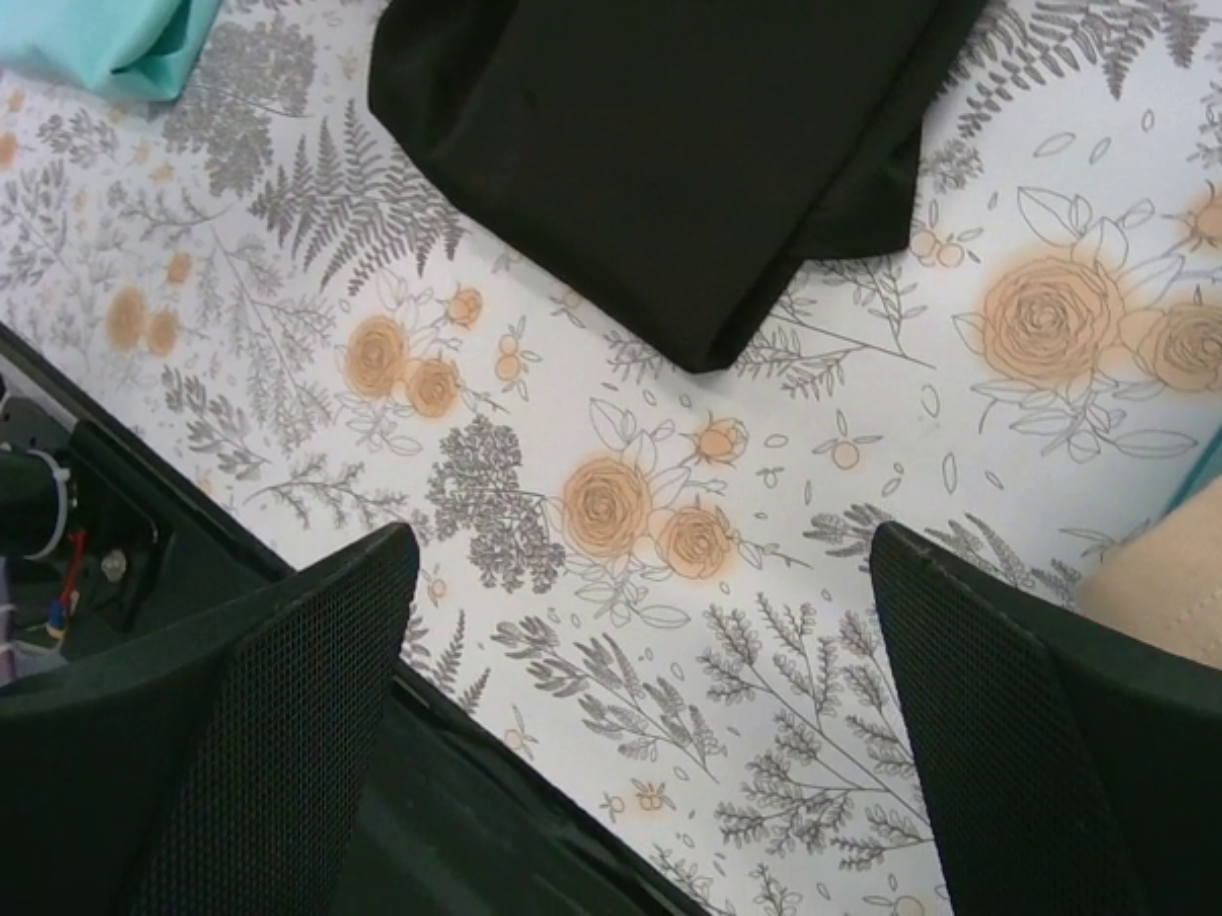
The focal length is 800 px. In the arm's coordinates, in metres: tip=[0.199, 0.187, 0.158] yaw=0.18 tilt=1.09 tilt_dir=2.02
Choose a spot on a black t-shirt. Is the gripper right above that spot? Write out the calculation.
Black t-shirt: pixel (690, 106)
Spot straight below the gripper: (838, 550)
Offset right in the picture ≈ -0.047 m
Offset up in the picture ≈ 0.171 m
Picture right, in the arm's axes = (cos(yaw), sin(yaw)) = (cos(0.18), sin(0.18)) = (0.984, 0.179)
Picture up, in the arm's axes = (-sin(yaw), cos(yaw)) = (-0.179, 0.984)
Move = offset right × picture right + offset up × picture up = -0.047 × (0.984, 0.179) + 0.171 × (-0.179, 0.984) = (-0.077, 0.160) m
New position = tip + move = (0.199, 0.187) + (-0.077, 0.160) = (0.122, 0.347) m
Distance to move = √((-0.077)² + 0.160²) = 0.178 m
Lined up (within 0.02 m)? 0.178 ≥ 0.02, so no
